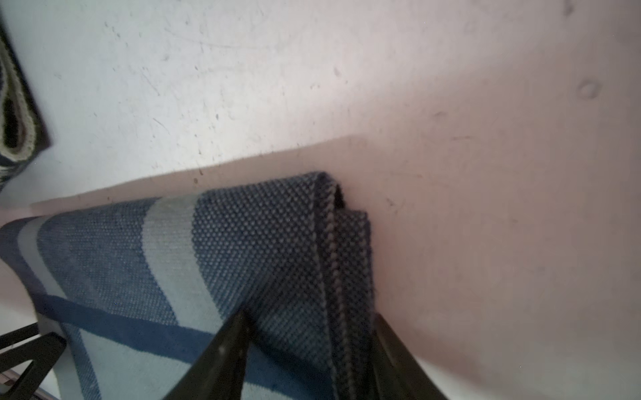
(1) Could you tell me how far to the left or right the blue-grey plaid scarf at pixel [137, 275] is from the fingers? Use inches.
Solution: Left by 3.5 inches.
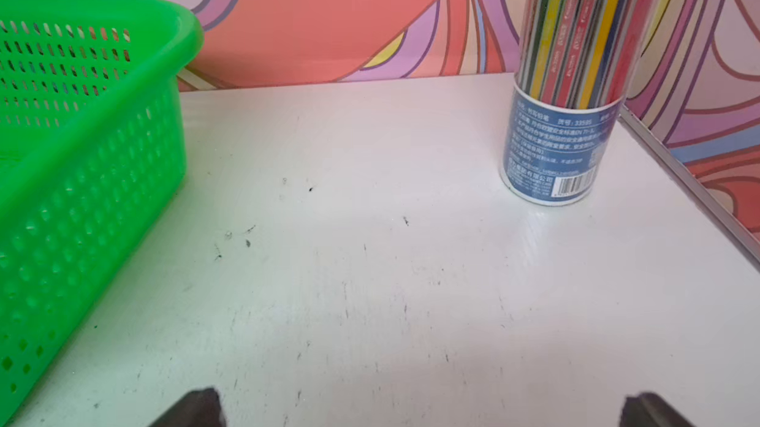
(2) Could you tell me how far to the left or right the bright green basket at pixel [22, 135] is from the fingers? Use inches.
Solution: Left by 11.9 inches.
